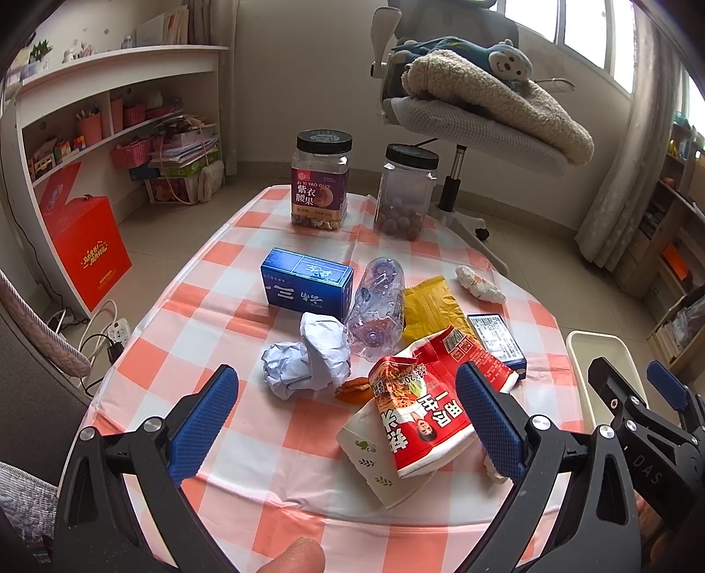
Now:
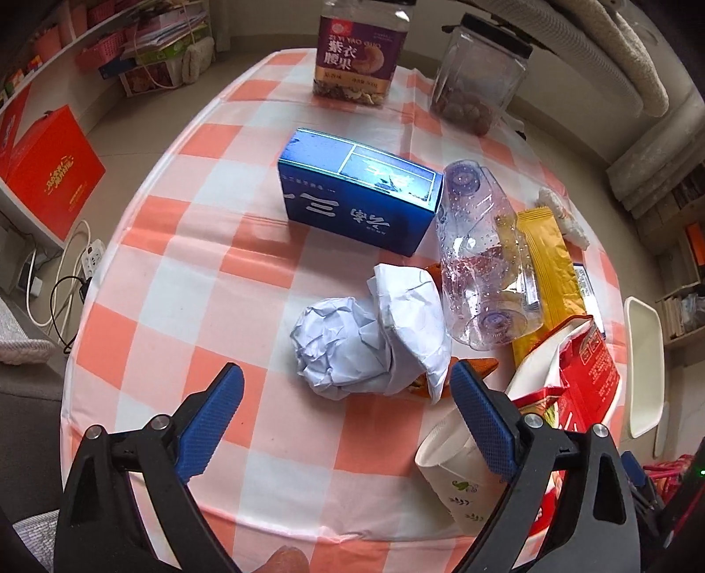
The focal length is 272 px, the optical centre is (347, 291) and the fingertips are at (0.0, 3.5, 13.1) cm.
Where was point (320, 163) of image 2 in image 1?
[282, 266]
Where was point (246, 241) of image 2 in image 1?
[242, 314]
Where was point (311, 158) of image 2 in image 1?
[278, 263]
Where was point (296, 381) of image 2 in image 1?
[264, 389]
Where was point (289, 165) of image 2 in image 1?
[266, 268]
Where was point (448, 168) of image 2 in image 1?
[369, 266]
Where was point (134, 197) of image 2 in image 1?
[171, 282]
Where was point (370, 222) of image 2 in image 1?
[312, 300]
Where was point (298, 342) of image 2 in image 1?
[265, 360]
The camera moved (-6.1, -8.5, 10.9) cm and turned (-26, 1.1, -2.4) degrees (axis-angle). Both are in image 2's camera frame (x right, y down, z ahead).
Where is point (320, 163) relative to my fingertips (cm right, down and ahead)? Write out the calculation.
In image 1: (282, 266)
Lens distortion: small
Corrected for the turn = (282, 266) rotated by (26, -1.1, 2.4) degrees = (269, 122)
Shift in x = 269 − 320 = -51 px
Pixels from centre = 269 − 347 = -78 px
Depth = (focal length × move right − pixels from centre × move ahead) / shift = (272 × (-6.1) − (-78) × 10.9) / (-51) = (-1659.2 − (-850.2)) / (-51) = -809 / (-51) = 15.9 cm
Right of the camera ≈ -1.7 cm
Down from the camera ≈ -8.2 cm
From the fingertips = (right, down, depth) − fingertips = (-1.7, -8.2, 15.9) − (0.0, 3.5, 13.1) = (-1.7, -11.7, 2.8) cm
Between the fingers? no
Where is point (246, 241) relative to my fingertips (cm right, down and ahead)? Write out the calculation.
In image 1: (242, 314)
Lens distortion: too large to triangulate
Depth ≈ 19.8 cm
Right of the camera ≈ -7.8 cm
Down from the camera ≈ -3.9 cm
From the fingertips = (right, down, depth) − fingertips = (-7.8, -3.9, 19.8) − (0.0, 3.5, 13.1) = (-7.8, -7.4, 6.7) cm
Between the fingers? no
